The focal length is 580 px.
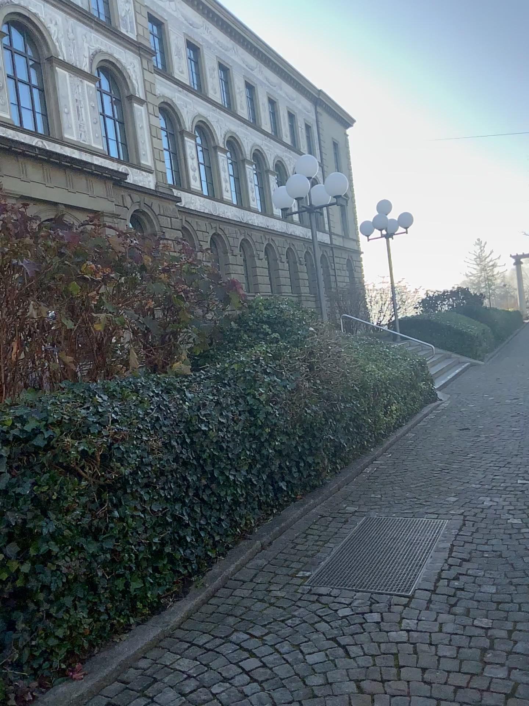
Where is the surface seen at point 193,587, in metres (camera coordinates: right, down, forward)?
(-0.44, 1.51, 3.65)

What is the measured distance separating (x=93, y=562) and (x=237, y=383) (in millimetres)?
2192

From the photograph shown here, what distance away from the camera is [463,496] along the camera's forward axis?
16.1 feet

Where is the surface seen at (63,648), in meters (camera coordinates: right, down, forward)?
(-0.94, 1.43, 2.76)

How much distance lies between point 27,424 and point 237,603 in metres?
1.57

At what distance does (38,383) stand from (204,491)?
141 centimetres

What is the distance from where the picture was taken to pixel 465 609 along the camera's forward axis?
3072 mm

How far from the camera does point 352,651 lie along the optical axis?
2.79m

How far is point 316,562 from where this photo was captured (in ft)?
12.7

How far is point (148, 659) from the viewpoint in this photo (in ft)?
9.43

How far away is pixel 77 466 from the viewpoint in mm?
3111

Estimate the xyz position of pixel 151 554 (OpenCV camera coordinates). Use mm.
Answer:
(-658, 1230, 3443)

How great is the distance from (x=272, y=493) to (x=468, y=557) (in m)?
1.76

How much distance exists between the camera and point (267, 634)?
9.90 feet

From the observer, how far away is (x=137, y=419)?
3.63 m

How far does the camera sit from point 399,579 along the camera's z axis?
3510 millimetres
